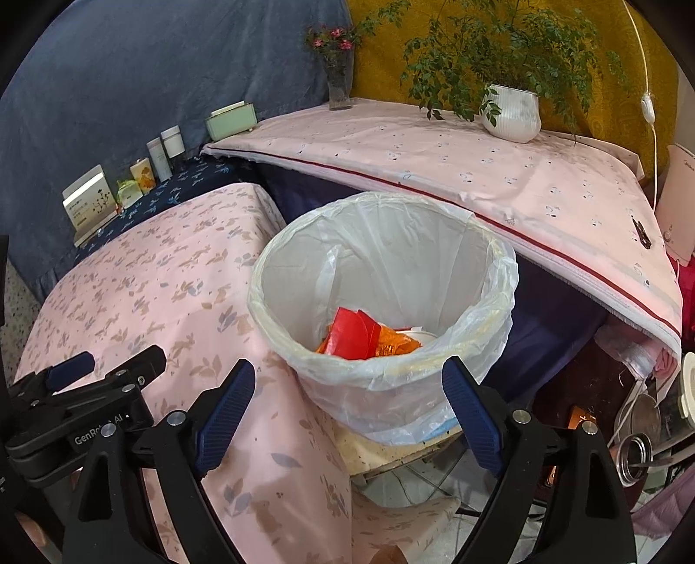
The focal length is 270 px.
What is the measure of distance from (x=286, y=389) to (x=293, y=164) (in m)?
0.435

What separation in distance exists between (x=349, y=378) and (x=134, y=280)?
361 mm

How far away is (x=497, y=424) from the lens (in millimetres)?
65

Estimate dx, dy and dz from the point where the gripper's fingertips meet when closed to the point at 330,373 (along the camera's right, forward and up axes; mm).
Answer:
(-13, 35, -15)

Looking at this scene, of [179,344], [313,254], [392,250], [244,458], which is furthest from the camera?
[392,250]

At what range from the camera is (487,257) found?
9.74 inches

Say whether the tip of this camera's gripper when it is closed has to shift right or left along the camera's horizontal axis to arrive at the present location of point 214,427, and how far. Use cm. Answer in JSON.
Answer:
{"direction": "left", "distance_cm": 4.3}

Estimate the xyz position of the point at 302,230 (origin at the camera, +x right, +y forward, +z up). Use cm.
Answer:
(-5.5, 31.3, 7.4)

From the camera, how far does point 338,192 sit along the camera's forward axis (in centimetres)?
66.3

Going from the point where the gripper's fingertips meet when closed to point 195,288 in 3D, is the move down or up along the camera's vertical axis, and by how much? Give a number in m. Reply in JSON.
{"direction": "up", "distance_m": 0.041}

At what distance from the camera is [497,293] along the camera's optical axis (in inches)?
7.55

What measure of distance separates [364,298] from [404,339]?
13.6 centimetres

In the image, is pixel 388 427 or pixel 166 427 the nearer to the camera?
pixel 166 427

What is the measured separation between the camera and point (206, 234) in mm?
356

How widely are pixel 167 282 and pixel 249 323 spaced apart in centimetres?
16.7

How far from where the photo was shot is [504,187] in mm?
289

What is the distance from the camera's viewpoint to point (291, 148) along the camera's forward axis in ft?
1.594

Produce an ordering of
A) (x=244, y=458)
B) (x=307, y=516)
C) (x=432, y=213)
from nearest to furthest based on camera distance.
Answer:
(x=307, y=516) < (x=244, y=458) < (x=432, y=213)

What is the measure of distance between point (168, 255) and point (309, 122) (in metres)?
0.678

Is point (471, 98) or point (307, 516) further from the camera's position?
point (471, 98)

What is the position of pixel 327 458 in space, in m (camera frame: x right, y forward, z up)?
(-0.018, 0.194, -0.139)

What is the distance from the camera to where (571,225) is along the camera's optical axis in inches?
8.69

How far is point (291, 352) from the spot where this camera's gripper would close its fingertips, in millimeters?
67

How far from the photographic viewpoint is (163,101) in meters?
0.658

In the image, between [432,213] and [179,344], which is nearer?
[179,344]

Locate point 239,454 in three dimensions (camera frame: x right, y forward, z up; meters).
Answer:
(-0.074, 0.146, -0.108)

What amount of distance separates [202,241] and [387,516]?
0.472 metres
